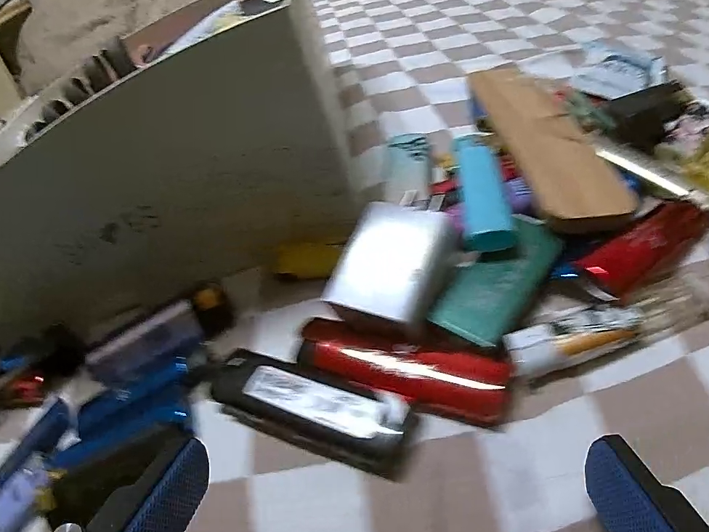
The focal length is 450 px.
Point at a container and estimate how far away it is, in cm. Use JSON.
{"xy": [142, 203], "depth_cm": 17.6}
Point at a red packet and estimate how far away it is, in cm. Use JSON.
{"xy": [403, 370], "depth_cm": 14.6}
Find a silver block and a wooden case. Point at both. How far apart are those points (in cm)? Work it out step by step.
Silver block: at (392, 268), depth: about 15.7 cm
Wooden case: at (548, 159), depth: about 18.6 cm
Difference across the image: about 8.8 cm
Depth difference = 18.6 - 15.7 = 2.9 cm
Distance = sqrt(difference across the image^2 + depth difference^2) = sqrt(8.8^2 + 2.9^2) = 9.3 cm
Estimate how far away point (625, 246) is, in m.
0.147
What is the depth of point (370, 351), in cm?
15.4
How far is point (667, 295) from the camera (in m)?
0.140
